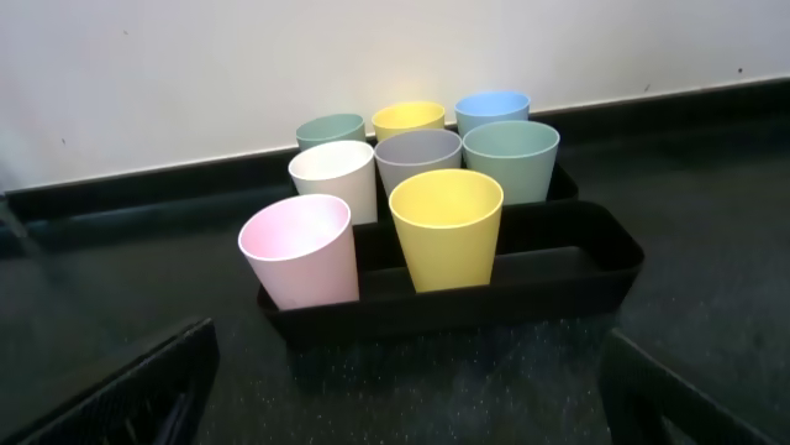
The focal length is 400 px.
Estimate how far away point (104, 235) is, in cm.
51.9
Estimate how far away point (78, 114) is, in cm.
52.5
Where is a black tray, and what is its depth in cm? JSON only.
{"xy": [569, 254], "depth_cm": 34.8}
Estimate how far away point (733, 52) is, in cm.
50.8
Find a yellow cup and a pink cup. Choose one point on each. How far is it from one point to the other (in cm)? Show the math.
Yellow cup: pixel (446, 202), depth ~ 32.4 cm
Pink cup: pixel (294, 236), depth ~ 31.3 cm
Gap across the image ~ 12.4 cm
Depth gap = 32.4 - 31.3 = 1.1 cm
Total distance = sqrt(gap across the image**2 + depth gap**2) = sqrt(12.4**2 + 1.1**2) = 12.4 cm
